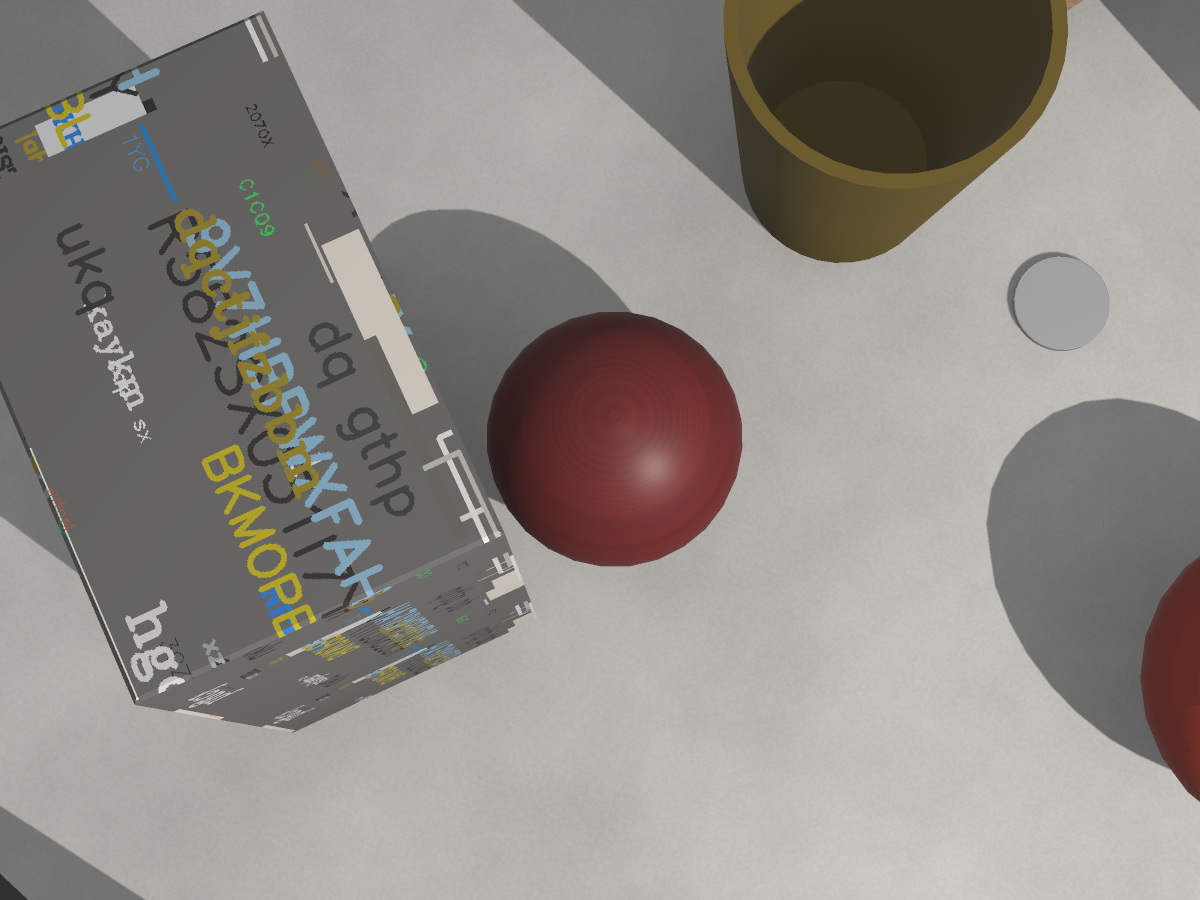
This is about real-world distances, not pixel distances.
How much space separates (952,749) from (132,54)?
0.257m

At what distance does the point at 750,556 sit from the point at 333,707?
10.3 cm

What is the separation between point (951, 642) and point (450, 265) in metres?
0.148

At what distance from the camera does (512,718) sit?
1.589ft

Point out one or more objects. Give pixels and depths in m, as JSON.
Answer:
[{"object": "cup", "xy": [880, 109], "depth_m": 0.503}, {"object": "box", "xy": [234, 398], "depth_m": 0.326}]

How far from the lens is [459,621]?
1.362 ft

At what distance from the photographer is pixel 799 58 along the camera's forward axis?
48.6 centimetres

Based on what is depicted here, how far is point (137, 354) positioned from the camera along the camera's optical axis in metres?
0.327

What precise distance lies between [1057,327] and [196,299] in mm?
241

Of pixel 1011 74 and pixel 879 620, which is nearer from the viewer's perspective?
pixel 1011 74

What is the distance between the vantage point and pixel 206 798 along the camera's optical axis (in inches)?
18.96

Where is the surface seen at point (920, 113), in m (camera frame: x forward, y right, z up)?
(0.497, 0.076, 0.080)

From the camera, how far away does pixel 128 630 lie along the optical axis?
320mm

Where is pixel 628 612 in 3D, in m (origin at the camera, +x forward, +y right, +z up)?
(0.488, 0.007, -0.038)

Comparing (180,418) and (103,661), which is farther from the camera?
(103,661)

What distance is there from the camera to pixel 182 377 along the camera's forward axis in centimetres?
32.6

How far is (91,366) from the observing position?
327mm

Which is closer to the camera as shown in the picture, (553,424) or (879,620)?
(553,424)
